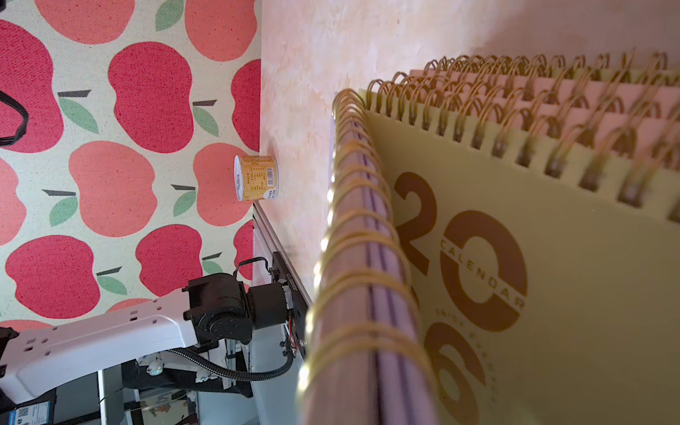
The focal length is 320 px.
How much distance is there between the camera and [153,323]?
1.302 ft

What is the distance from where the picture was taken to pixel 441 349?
121 millimetres

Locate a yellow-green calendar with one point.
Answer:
[585, 336]

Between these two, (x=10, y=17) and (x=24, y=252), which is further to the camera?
(x=24, y=252)

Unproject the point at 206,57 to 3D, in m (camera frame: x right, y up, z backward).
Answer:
(-0.259, 0.280, -0.634)

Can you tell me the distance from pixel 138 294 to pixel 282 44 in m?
0.626

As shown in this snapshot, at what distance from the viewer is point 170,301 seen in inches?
16.65

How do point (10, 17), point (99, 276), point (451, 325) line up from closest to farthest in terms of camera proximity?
point (451, 325) → point (10, 17) → point (99, 276)

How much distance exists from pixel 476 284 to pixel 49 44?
72.3 cm

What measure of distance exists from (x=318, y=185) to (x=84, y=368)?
1.098 feet

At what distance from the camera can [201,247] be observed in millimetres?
779

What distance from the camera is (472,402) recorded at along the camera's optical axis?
10.9 cm

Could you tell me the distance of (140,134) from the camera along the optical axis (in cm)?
63.6

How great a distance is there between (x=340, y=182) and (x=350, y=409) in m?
0.051

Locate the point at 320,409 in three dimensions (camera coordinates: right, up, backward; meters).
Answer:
(-0.003, -0.026, -0.045)

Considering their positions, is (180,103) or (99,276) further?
(99,276)

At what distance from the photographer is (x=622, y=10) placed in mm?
117

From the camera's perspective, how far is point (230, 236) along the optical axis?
2.629 ft
